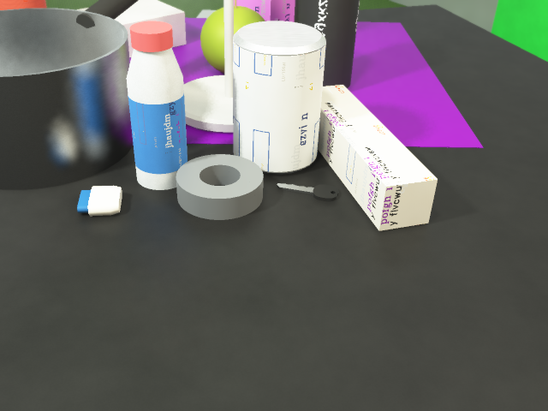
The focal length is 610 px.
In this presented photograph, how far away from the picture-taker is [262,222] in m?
0.460

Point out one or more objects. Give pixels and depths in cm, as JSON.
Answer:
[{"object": "bottle", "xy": [156, 106], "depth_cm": 45.3}, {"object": "plug", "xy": [100, 200], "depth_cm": 45.9}, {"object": "key", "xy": [316, 191], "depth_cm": 49.4}, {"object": "box", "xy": [373, 163], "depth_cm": 45.8}]

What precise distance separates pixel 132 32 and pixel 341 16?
252 millimetres

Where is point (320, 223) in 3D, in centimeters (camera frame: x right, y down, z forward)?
(3.5, 1.3, 46.2)

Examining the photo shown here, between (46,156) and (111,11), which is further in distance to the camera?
(111,11)

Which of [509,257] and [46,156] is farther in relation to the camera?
[46,156]

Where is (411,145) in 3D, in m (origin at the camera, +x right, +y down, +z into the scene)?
(0.128, -0.056, 0.571)

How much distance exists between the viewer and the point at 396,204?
17.49 inches

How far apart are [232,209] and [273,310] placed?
103mm

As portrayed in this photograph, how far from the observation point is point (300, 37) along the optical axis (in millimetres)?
479

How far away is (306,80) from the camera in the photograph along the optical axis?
1.560 ft

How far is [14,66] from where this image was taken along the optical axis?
58.7 centimetres

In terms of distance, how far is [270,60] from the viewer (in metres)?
0.459

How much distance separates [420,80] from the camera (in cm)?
70.7

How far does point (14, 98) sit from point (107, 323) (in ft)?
0.615

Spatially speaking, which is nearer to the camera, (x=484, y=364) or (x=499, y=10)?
(x=484, y=364)

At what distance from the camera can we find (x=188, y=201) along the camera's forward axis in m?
0.461

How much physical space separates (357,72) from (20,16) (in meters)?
0.366
